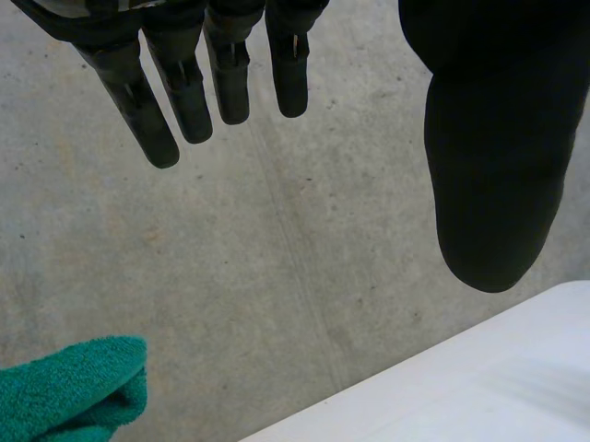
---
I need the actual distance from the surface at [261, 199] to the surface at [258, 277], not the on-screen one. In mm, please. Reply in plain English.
Approximately 155 mm.
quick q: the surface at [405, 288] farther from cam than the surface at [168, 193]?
yes
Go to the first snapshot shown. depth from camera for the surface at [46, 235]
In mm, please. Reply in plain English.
It's 615 mm away.
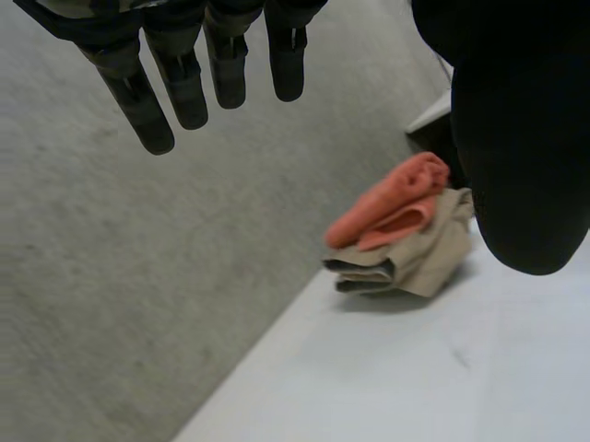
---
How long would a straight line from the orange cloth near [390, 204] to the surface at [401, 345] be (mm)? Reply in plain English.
About 218 mm, straight-line.
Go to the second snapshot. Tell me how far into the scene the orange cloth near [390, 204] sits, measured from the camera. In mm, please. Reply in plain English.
Looks like 584 mm.
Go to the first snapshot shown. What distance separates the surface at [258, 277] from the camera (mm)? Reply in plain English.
The depth is 704 mm.
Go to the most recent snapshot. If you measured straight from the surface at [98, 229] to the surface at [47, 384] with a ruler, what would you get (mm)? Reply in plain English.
Roughly 270 mm.
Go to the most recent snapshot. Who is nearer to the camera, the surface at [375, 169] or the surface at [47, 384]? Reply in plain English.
It's the surface at [47, 384].
